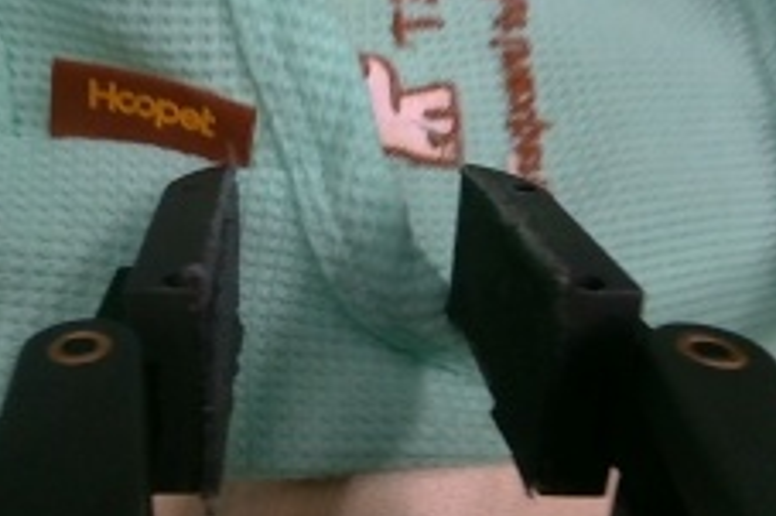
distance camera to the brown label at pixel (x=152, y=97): 100 millimeters
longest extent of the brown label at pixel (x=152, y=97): 27 millimeters
